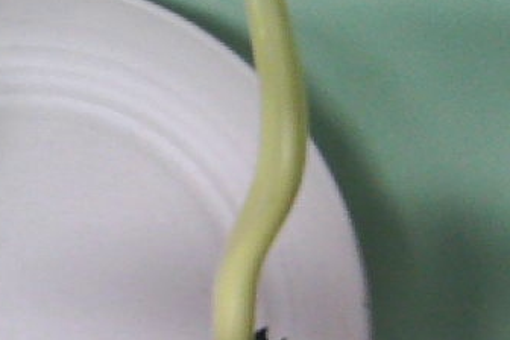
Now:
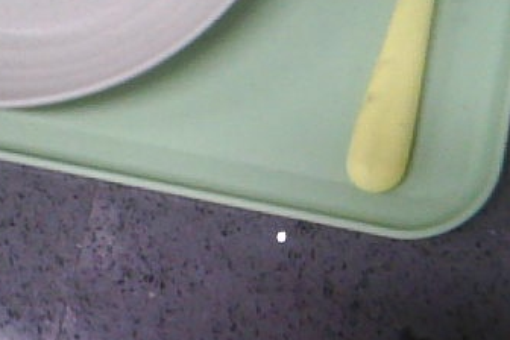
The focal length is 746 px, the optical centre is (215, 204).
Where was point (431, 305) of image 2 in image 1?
out of view
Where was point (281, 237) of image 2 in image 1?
out of view
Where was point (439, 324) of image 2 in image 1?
out of view
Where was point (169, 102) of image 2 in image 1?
out of view
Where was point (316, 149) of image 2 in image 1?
out of view
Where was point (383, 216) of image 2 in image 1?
out of view
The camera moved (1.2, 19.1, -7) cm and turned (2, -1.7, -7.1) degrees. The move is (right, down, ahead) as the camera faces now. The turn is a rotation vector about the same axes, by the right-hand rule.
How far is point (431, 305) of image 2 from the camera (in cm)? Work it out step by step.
In image 1: out of view, so can't triangulate
Depth by eye: about 27.8 cm
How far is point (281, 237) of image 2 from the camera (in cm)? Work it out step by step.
In image 1: out of view, so can't triangulate
Depth by eye: about 28.6 cm
